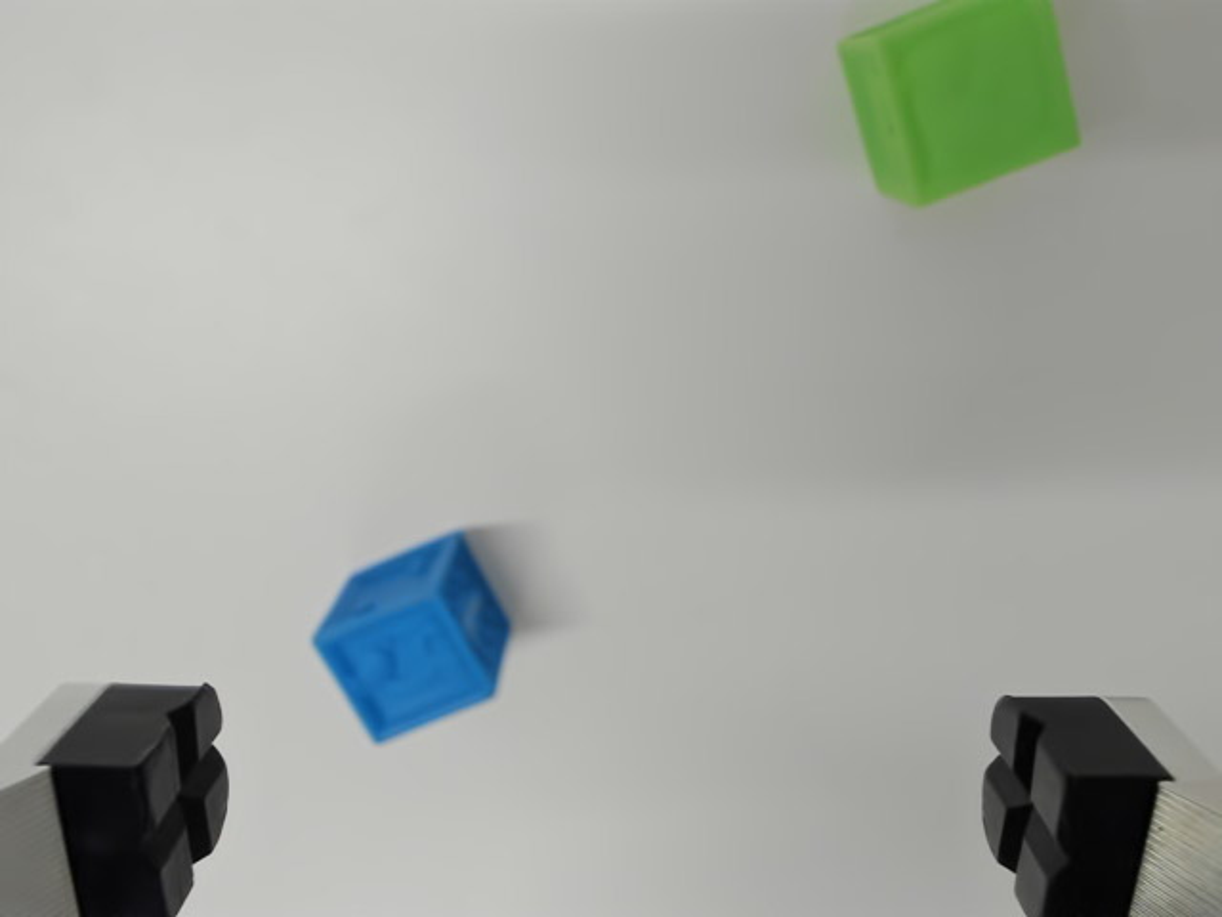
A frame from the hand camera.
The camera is 37.5 cm above the table.
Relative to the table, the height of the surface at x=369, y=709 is 4.8 cm.
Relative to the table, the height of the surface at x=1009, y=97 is 5.2 cm.
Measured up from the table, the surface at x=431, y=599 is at 5.1 cm.
